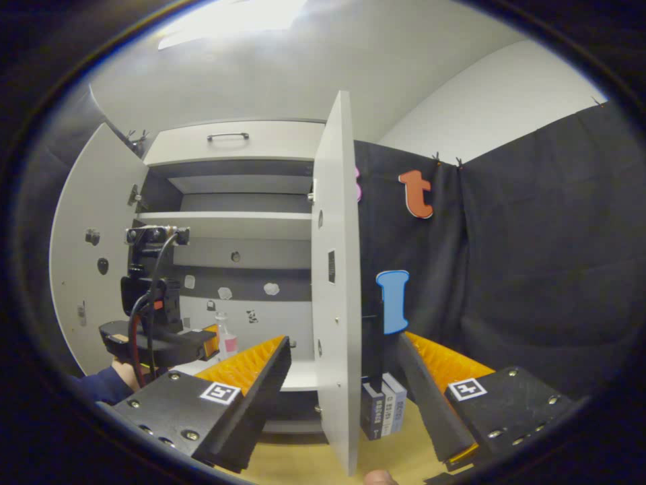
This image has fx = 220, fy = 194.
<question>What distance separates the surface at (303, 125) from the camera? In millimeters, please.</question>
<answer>Looks like 499 mm.</answer>
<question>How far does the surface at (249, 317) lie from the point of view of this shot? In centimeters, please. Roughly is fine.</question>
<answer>Close to 62 cm.</answer>
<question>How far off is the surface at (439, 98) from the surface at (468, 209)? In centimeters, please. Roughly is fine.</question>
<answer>Roughly 105 cm in a straight line.</answer>
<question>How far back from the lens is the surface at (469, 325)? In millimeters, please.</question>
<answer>The depth is 832 mm.</answer>
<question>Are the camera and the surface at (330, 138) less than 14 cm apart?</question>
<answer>No.</answer>
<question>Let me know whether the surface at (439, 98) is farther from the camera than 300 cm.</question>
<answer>No.</answer>
